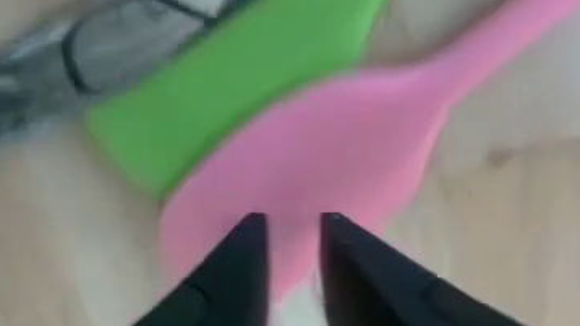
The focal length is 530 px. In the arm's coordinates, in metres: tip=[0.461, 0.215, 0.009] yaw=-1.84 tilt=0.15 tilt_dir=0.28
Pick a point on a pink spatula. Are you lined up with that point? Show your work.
Pink spatula: pixel (323, 154)
Where the gripper would land: (306, 232)
Gap right in the picture ≈ 0.002 m
Gap up in the picture ≈ 0.017 m
Picture right, in the arm's axes = (cos(yaw), sin(yaw)) = (cos(-1.84), sin(-1.84)) = (-0.266, -0.964)
Picture up, in the arm's axes = (-sin(yaw), cos(yaw)) = (0.964, -0.266)
Move = gap right × picture right + gap up × picture up = 0.002 × (-0.266, -0.964) + 0.017 × (0.964, -0.266) = (0.016, -0.006) m
Target = tip + move = (0.461, 0.215) + (0.016, -0.006) = (0.477, 0.209) m
Length of the move = √(0.016² + (-0.006)²) = 0.017 m
Lined up (within 0.02 m)? 0.017 < 0.02, so yes
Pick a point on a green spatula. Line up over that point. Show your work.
Green spatula: pixel (272, 41)
Where the gripper would land: (306, 232)
Gap right in the picture ≈ -0.008 m
Gap up in the picture ≈ 0.040 m
Picture right, in the arm's axes = (cos(yaw), sin(yaw)) = (cos(-1.84), sin(-1.84)) = (-0.266, -0.964)
Picture up, in the arm's axes = (-sin(yaw), cos(yaw)) = (0.964, -0.266)
Move = gap right × picture right + gap up × picture up = -0.008 × (-0.266, -0.964) + 0.040 × (0.964, -0.266) = (0.041, -0.003) m
Target = tip + move = (0.461, 0.215) + (0.041, -0.003) = (0.502, 0.212) m
Length of the move = √(0.041² + (-0.003)²) = 0.041 m
Lined up already (within 0.02 m)? 0.041 ≥ 0.02, so no
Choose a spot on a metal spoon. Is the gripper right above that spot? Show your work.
Metal spoon: pixel (110, 41)
Where the gripper would land: (306, 232)
Gap right in the picture ≈ -0.041 m
Gap up in the picture ≈ 0.040 m
Picture right, in the arm's axes = (cos(yaw), sin(yaw)) = (cos(-1.84), sin(-1.84)) = (-0.266, -0.964)
Picture up, in the arm's axes = (-sin(yaw), cos(yaw)) = (0.964, -0.266)
Move = gap right × picture right + gap up × picture up = -0.041 × (-0.266, -0.964) + 0.040 × (0.964, -0.266) = (0.049, 0.029) m
Target = tip + move = (0.461, 0.215) + (0.049, 0.029) = (0.510, 0.244) m
Length of the move = √(0.049² + 0.029²) = 0.057 m
Lined up (within 0.02 m)? 0.057 ≥ 0.02, so no
